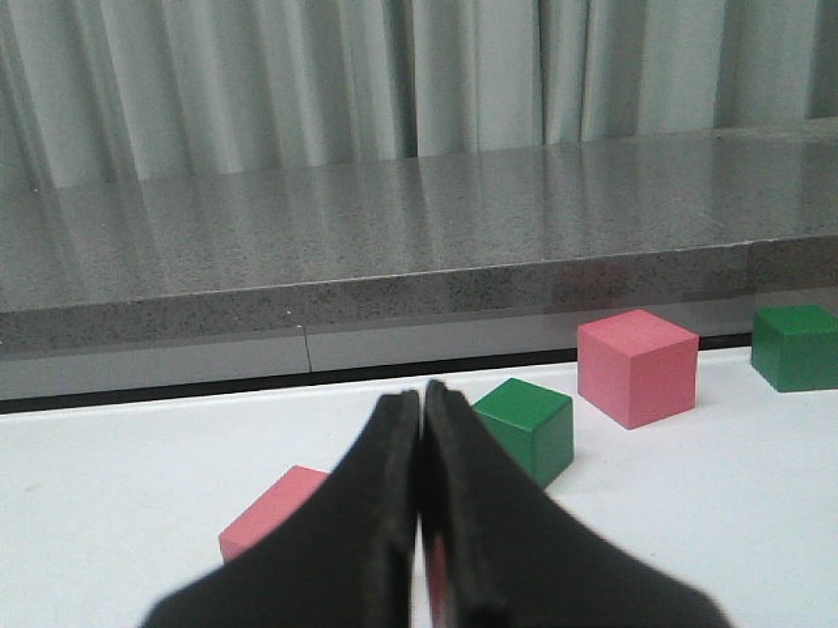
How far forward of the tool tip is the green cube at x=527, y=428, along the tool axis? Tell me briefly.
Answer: That'd be 0.236 m.
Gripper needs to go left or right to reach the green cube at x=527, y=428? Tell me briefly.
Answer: The answer is right.
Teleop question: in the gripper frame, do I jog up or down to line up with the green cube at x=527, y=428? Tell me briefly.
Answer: Go down.
